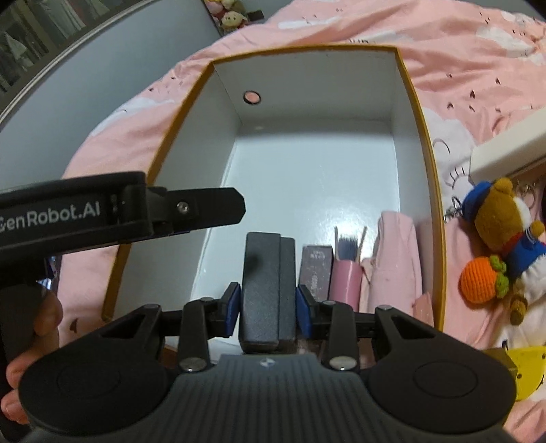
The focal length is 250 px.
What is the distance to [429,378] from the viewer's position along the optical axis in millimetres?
45

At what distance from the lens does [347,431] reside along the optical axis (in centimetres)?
3.4

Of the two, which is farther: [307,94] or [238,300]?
[307,94]

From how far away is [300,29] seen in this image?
467mm

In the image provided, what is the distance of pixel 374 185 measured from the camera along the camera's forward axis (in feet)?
0.860

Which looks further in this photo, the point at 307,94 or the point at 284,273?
the point at 307,94

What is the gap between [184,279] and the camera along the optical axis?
26.0 centimetres

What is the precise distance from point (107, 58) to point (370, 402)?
1.654m

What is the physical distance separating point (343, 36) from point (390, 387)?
23.83 inches

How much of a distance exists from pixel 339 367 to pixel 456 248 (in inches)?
8.82

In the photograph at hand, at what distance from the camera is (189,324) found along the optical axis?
0.078 metres

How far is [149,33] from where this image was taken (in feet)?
3.796

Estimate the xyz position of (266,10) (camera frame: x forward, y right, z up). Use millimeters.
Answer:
(1501, -13, 1773)

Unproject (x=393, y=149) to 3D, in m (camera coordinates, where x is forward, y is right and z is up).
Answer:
(0.273, 0.151, 0.097)

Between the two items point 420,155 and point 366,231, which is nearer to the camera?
point 420,155

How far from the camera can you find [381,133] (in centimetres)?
28.8

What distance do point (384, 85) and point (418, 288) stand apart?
0.236 m

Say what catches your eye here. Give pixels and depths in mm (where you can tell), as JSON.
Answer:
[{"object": "small dark purplish carton", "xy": [315, 269], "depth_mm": 186}, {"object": "orange crocheted ball", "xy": [478, 279], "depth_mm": 165}, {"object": "dark grey flat case", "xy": [266, 283], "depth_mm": 135}, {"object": "white oblong box", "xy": [508, 150]}, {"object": "pink pouch", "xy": [397, 252], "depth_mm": 148}, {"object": "blue cap", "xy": [476, 200], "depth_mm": 182}]
